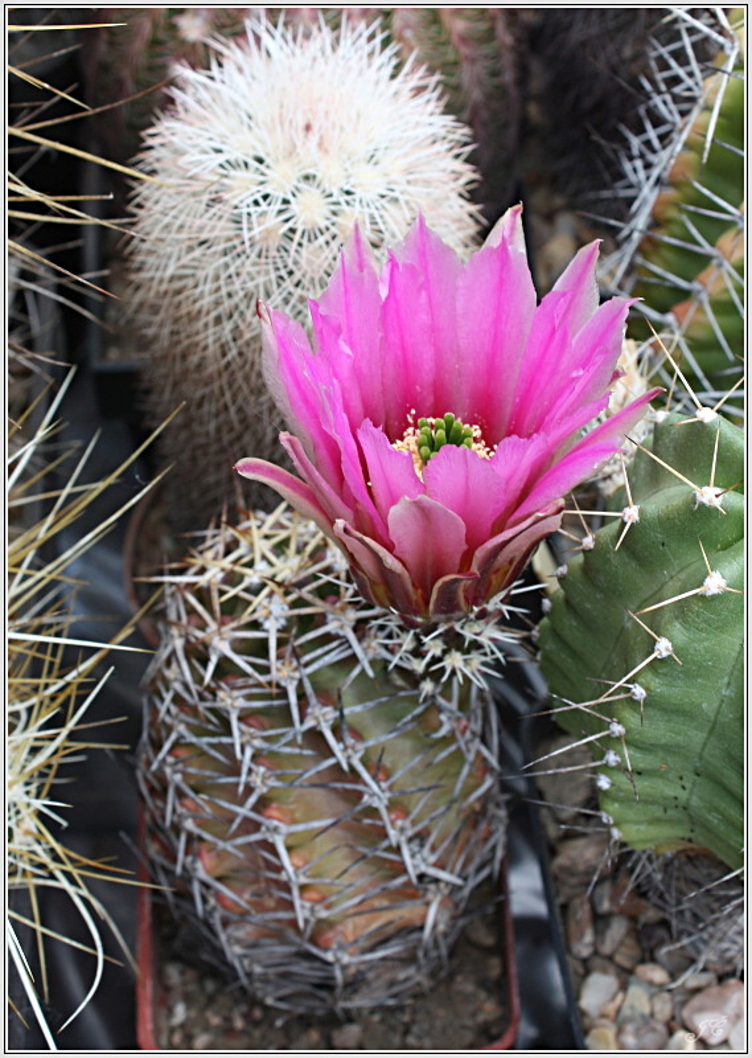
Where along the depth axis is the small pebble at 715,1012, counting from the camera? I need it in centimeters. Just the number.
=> 28.8
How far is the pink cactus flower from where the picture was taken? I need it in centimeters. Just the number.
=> 24.1
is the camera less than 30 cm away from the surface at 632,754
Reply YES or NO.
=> YES.
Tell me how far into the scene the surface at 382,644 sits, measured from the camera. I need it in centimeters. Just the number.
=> 24.9
